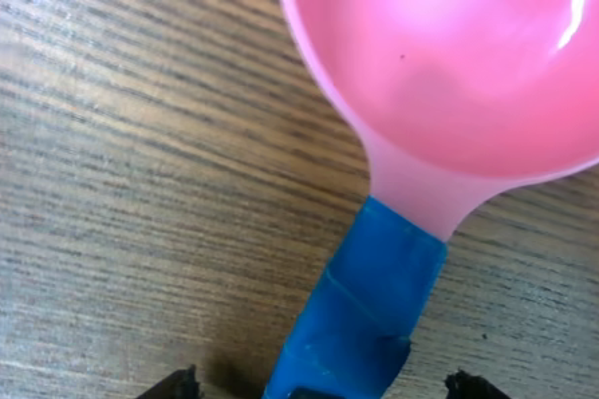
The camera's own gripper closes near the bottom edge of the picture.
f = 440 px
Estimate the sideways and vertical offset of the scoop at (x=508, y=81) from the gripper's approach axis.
3.8 centimeters right; 6.2 centimeters up
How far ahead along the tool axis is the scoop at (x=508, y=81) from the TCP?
roughly 3.0 centimeters
